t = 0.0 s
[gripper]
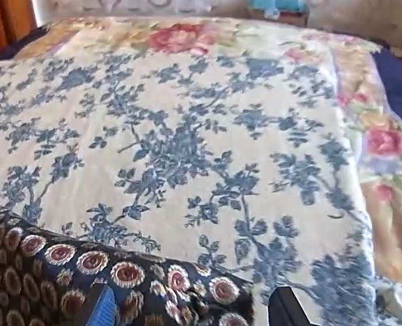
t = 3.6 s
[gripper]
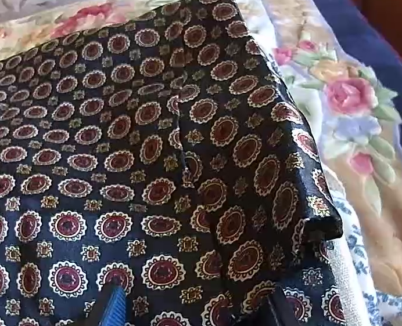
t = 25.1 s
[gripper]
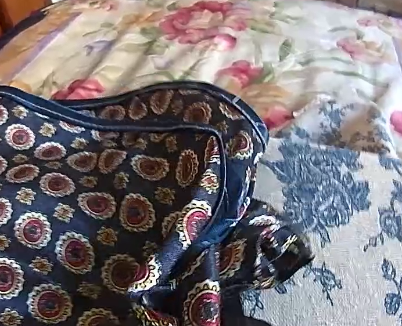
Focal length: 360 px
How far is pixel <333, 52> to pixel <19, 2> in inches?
69.5
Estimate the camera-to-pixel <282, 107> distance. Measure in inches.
25.6
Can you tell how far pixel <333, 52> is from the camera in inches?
31.8
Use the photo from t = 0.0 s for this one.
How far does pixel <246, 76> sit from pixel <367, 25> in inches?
74.0
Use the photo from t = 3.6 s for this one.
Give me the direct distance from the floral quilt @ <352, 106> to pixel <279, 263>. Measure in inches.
23.0
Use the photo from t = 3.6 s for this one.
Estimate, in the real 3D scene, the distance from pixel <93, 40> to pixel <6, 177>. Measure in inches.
4.2
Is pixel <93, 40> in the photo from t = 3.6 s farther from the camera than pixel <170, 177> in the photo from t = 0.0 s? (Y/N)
N
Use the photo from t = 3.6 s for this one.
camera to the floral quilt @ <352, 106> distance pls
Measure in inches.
24.3
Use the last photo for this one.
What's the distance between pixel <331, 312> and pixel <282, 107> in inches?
22.4
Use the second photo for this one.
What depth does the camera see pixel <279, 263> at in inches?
4.3
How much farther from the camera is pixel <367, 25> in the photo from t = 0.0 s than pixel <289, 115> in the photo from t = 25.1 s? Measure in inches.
48.1
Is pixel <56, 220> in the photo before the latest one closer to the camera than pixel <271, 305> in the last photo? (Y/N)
N
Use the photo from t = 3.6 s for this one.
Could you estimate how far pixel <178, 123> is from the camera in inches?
6.5
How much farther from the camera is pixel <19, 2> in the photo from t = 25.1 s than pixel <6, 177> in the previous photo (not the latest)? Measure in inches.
61.5
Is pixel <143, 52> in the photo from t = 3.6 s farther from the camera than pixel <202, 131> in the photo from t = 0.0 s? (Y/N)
N
